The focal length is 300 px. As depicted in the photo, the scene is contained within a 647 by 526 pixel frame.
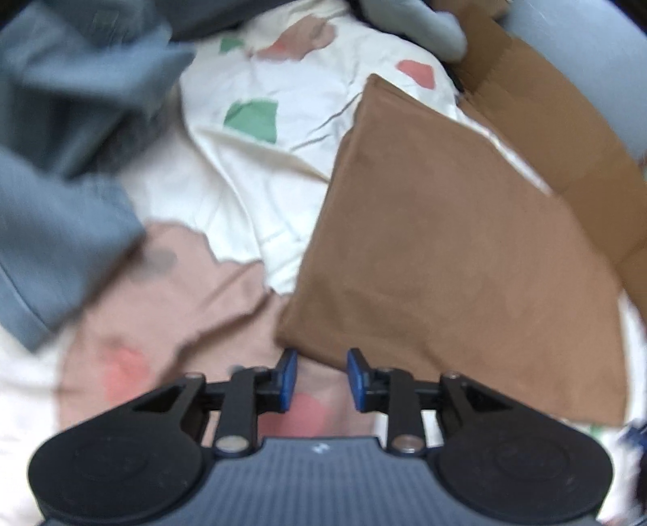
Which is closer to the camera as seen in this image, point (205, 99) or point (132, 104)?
point (132, 104)

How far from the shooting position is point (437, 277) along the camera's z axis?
22.8cm

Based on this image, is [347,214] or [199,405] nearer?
[199,405]

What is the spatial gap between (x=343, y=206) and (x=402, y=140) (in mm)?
126

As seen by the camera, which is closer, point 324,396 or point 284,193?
point 324,396

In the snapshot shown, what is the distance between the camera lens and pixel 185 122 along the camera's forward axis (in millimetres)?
212

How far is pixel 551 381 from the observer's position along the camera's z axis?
0.722ft

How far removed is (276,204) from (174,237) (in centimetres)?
7.8

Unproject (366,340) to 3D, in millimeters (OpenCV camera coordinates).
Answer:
(28, 35, 188)

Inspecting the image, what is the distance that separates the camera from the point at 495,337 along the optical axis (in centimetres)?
22.1

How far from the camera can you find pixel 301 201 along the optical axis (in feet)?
0.740

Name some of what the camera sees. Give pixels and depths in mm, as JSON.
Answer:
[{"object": "folded brown cloth", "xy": [453, 251], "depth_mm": 246}]

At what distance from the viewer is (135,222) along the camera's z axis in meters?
0.160

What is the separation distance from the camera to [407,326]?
0.661ft

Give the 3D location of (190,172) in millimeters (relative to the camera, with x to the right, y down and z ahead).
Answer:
(-102, -87, 203)

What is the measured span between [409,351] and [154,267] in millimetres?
178

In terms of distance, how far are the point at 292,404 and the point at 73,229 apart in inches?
6.63

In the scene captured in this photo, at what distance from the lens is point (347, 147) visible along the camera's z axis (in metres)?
0.251
